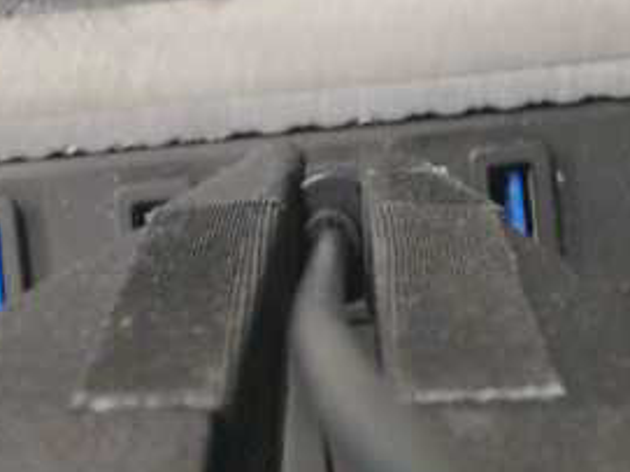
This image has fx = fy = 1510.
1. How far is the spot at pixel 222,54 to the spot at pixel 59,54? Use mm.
About 18mm.
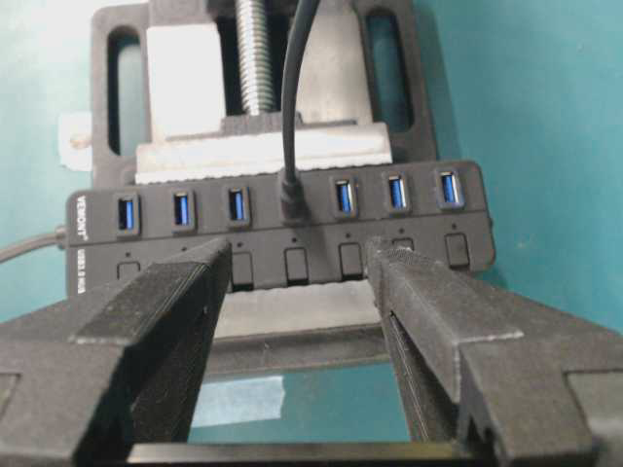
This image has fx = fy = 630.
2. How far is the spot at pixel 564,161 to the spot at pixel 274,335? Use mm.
About 176mm.
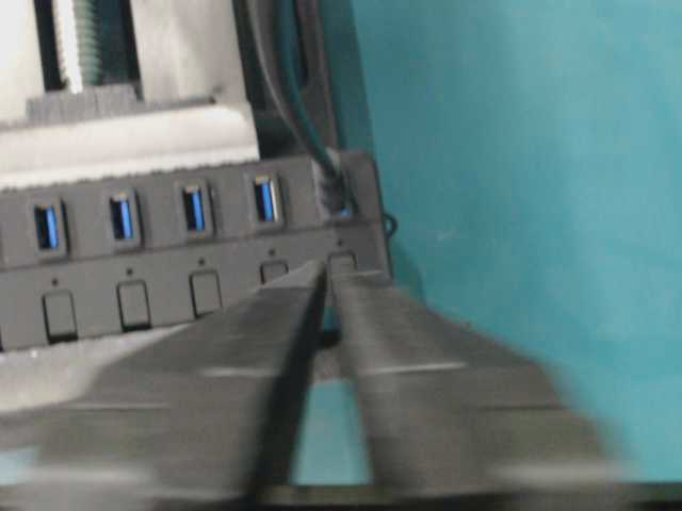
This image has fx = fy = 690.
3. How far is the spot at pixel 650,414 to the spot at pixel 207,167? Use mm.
About 196mm.
